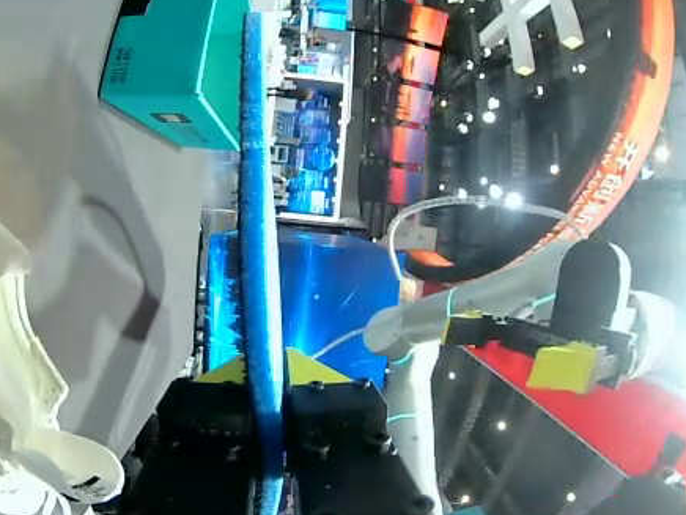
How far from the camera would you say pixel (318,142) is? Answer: ~22.3 feet.
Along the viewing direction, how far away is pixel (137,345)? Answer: ~1.7 feet.
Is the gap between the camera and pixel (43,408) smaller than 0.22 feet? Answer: No.
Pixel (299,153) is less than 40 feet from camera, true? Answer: Yes.
